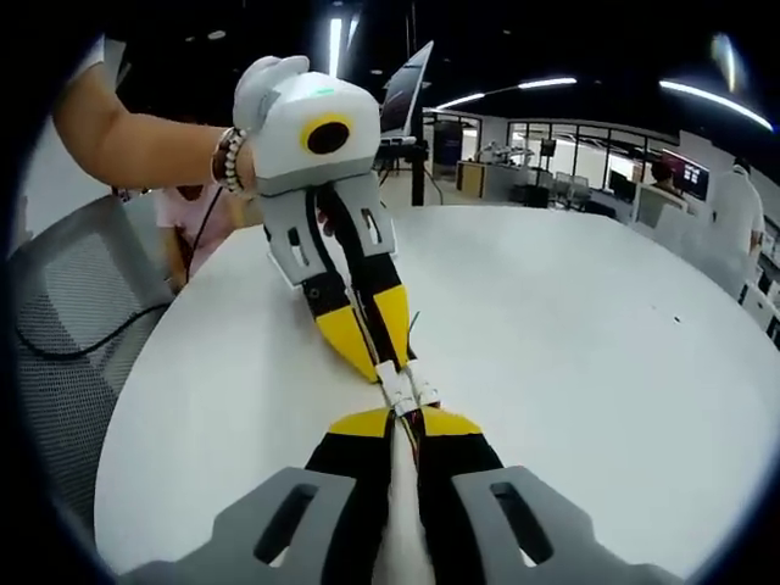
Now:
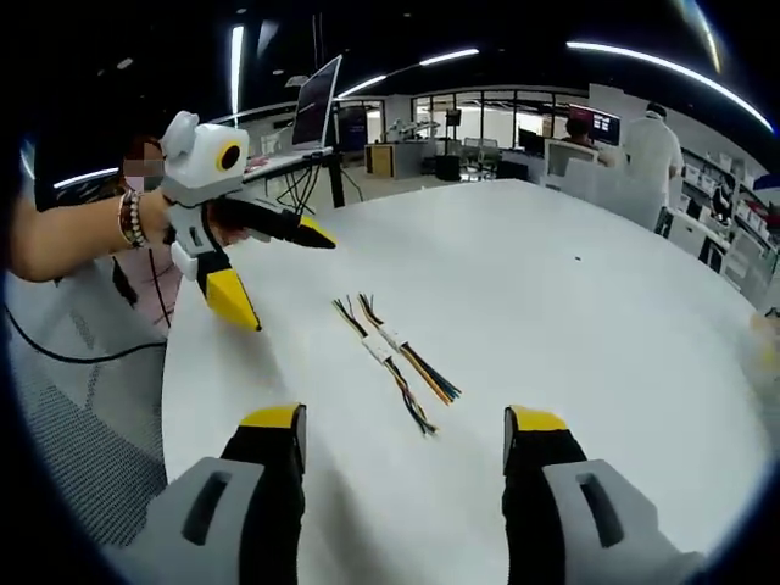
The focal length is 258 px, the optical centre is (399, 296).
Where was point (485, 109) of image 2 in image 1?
[579, 145]
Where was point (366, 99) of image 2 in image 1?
[463, 115]
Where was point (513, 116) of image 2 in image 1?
[606, 156]
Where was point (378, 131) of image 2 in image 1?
[472, 149]
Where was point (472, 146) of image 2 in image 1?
[563, 181]
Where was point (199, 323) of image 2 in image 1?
[210, 292]
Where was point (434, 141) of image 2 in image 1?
[526, 170]
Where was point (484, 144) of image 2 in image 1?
[575, 181]
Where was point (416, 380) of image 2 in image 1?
hidden
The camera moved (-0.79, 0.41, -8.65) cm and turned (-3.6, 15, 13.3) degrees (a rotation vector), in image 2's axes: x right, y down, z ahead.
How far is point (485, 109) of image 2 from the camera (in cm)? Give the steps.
Same point in image 1: (579, 145)
Lens distortion: too large to triangulate
Depth by eye ≈ 443.3 cm
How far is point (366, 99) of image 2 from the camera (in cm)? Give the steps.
Same point in image 1: (463, 115)
Lens distortion: too large to triangulate
Depth by eye ≈ 489.7 cm
